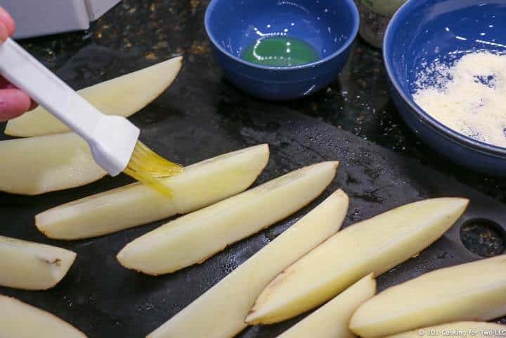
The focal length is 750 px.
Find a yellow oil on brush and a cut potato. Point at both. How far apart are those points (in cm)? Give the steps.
Yellow oil on brush: pixel (151, 168), depth: about 34.1 cm
Cut potato: pixel (151, 201), depth: about 34.5 cm
Gap in the image plane: about 1.5 cm
Depth gap = 34.5 - 34.1 = 0.4 cm
Distance = sqrt(gap in the image plane^2 + depth gap^2) = sqrt(1.5^2 + 0.4^2) = 1.6 cm
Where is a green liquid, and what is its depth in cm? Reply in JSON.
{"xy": [280, 52], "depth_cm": 42.0}
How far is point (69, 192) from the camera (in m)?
0.363
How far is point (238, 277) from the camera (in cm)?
32.2
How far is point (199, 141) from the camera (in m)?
0.381
